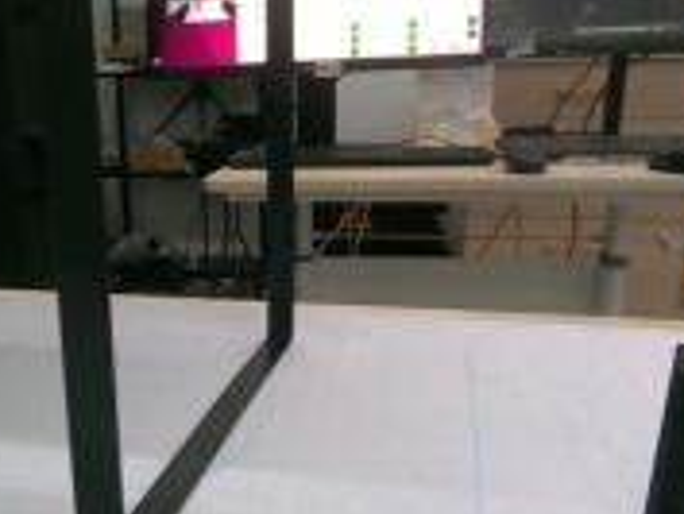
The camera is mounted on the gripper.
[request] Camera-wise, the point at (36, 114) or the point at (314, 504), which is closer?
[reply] The point at (314, 504) is closer to the camera.
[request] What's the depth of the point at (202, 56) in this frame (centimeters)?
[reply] 157 cm or so.
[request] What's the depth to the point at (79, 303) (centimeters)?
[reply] 17 cm, roughly.
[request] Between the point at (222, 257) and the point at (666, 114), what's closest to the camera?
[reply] That would be the point at (666, 114).
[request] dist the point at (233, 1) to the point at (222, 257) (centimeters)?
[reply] I'd say 184 cm.
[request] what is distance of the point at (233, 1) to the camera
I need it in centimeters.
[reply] It's roughly 156 cm from the lens.
